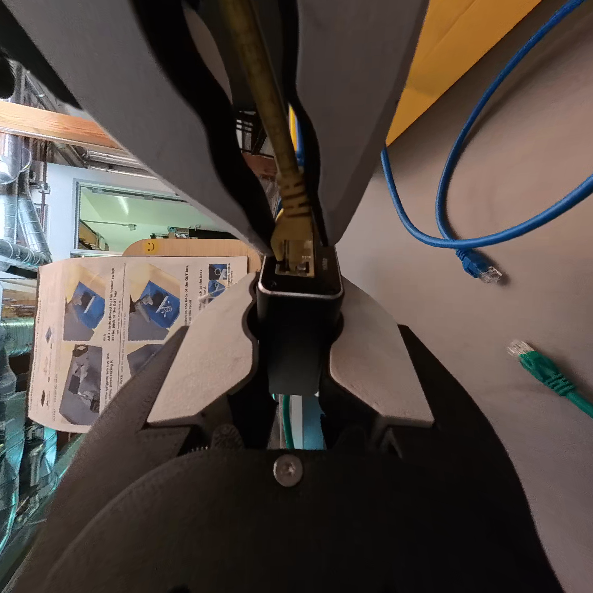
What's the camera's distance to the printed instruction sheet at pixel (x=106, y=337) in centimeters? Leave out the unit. 40.2
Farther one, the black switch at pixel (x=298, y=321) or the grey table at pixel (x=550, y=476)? grey table
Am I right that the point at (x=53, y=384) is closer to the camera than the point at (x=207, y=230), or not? Yes
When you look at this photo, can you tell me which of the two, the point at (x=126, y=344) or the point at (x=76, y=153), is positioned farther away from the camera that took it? point at (x=76, y=153)
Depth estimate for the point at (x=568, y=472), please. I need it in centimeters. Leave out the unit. 16.1
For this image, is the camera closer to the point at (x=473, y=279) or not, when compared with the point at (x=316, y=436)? Yes
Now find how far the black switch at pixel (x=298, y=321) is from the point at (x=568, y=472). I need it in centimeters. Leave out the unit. 21.9
